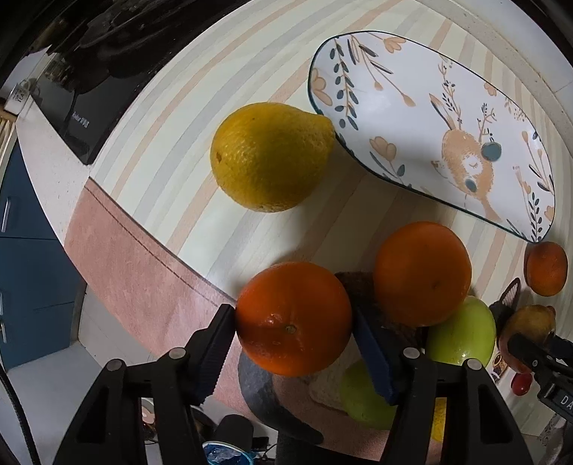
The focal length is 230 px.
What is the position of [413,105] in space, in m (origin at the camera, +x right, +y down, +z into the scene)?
(0.101, -0.105, 0.146)

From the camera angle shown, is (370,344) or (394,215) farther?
(394,215)

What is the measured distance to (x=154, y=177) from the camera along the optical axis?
0.526 feet

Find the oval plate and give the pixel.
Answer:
(404, 90)

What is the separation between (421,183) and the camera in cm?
12.9

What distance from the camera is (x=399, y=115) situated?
146 millimetres

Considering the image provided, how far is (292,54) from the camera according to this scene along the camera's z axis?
0.163 metres

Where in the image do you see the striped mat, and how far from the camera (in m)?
(224, 232), 0.153 m

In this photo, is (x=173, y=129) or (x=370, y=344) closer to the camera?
(x=370, y=344)

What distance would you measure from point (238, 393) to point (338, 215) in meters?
0.154

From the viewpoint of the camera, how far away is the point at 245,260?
151 mm

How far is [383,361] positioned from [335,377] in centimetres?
9.3

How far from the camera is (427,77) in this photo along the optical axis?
0.145 m

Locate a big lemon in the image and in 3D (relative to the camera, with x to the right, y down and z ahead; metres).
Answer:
(270, 156), at (-0.007, -0.033, 0.096)

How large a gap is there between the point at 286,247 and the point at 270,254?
1.1 cm

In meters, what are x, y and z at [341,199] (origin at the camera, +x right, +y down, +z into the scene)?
(0.037, -0.022, 0.151)

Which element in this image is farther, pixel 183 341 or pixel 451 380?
pixel 183 341

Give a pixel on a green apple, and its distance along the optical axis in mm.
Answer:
(462, 334), 96 mm

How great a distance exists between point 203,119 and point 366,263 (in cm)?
16.6

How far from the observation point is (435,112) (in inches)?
5.70

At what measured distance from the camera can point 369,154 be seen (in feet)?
0.442
